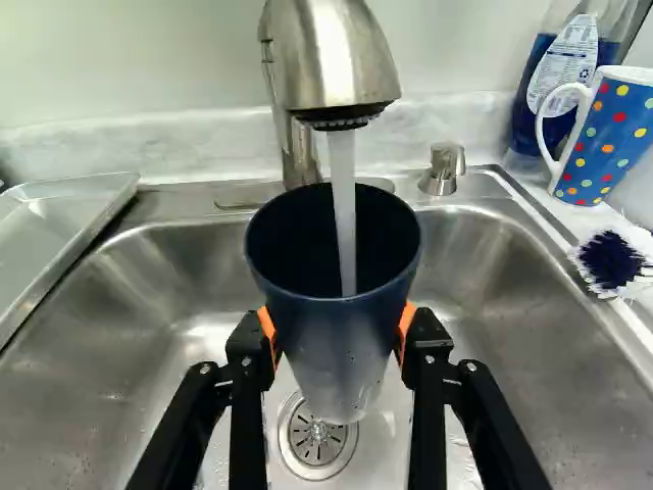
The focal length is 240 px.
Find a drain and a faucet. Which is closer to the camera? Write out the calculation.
Drain: at (318, 439), depth: about 33.4 cm
Faucet: at (342, 56), depth: about 8.9 cm
Depths: 8.9 < 33.4
Closer to the camera: faucet
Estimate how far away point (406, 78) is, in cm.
35.1
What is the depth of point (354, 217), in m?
0.13
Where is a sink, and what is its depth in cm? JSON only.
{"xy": [153, 306], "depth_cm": 35.9}
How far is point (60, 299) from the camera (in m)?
0.25
